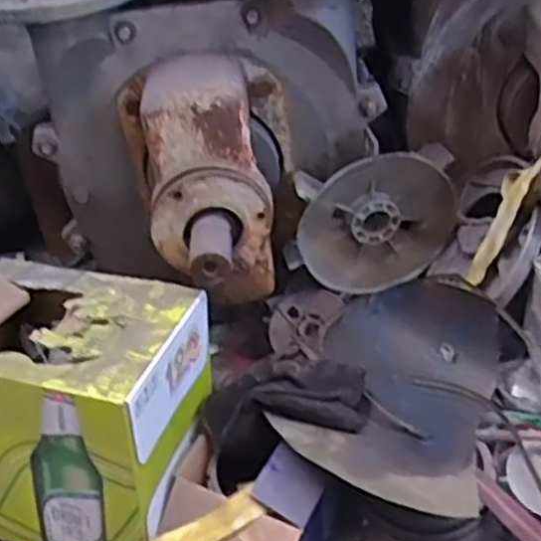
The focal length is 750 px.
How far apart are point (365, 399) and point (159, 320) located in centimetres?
26.6

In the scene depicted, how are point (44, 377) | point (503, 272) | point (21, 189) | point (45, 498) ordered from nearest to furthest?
point (44, 377), point (45, 498), point (503, 272), point (21, 189)

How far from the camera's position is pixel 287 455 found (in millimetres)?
855

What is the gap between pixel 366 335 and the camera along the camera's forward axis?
3.287 feet

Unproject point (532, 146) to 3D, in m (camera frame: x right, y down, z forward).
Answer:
(0.359, -0.170, 1.026)

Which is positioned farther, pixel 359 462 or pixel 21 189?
pixel 21 189

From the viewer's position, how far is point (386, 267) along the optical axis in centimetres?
111.6

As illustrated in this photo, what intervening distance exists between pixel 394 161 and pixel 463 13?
0.221 meters

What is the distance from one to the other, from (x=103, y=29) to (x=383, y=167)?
0.405m

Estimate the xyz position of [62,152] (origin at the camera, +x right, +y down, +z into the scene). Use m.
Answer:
(-0.289, -0.164, 1.039)

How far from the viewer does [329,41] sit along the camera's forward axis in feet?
3.110

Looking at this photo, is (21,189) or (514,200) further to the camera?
(21,189)

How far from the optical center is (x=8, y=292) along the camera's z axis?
898 millimetres

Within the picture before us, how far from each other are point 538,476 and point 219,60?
630mm

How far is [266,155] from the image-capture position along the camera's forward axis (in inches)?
39.70

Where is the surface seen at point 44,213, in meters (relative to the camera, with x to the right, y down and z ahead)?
(-0.401, -0.102, 1.330)

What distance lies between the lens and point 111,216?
1.094m

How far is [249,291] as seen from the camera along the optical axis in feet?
3.353

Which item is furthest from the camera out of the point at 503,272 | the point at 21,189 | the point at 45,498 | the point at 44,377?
the point at 21,189

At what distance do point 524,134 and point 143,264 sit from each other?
0.577m

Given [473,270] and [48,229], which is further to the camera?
[48,229]

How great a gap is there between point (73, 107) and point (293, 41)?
309mm

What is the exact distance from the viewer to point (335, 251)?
1.080 metres
